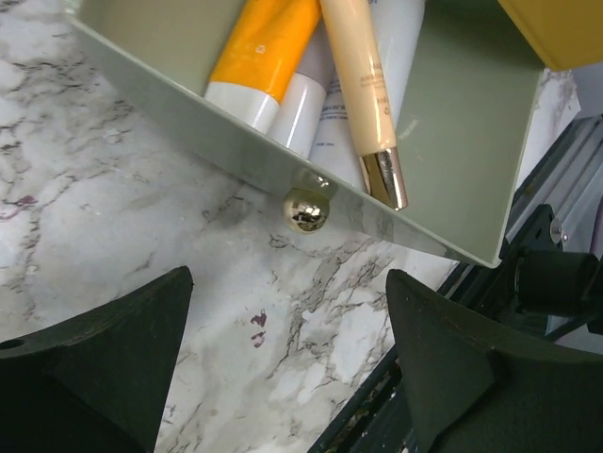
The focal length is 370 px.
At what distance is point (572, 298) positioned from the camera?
0.318m

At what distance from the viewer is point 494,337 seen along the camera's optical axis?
0.259ft

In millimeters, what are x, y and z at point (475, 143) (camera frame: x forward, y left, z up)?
(222, -103, 53)

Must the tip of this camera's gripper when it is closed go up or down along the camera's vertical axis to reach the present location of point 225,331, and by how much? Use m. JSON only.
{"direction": "down", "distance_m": 0.036}

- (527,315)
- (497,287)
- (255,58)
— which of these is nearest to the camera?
(255,58)

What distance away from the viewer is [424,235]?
17.2cm

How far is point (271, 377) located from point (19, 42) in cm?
20.4

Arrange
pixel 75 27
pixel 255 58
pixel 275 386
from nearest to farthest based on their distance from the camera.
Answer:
pixel 75 27 < pixel 255 58 < pixel 275 386

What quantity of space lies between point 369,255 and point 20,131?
0.685ft

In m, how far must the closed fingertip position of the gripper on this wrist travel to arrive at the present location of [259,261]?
0.068

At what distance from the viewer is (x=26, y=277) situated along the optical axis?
15.2 centimetres

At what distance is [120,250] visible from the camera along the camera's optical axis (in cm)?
17.2

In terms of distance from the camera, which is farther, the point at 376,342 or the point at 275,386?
the point at 376,342

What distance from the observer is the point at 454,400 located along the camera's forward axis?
84mm

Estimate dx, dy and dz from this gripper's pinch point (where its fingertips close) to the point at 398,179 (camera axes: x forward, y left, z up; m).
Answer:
(0.021, -0.050, 0.042)

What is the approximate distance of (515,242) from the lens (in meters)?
0.379

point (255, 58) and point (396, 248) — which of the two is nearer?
point (255, 58)

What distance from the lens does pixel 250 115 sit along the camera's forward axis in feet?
0.509

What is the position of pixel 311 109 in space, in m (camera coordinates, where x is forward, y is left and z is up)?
(0.179, -0.003, 0.059)

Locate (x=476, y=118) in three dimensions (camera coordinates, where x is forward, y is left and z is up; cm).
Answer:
(22.5, -10.5, 6.9)

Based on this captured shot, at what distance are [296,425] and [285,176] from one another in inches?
6.37

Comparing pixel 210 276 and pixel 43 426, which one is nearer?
pixel 43 426

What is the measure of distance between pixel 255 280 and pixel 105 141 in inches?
4.11

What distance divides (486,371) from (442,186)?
0.556ft

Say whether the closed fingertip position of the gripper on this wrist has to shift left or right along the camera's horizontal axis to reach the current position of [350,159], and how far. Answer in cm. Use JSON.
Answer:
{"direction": "right", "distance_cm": 2.9}

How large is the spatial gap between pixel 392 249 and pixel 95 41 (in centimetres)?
23.0

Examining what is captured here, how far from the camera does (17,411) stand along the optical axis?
61 mm
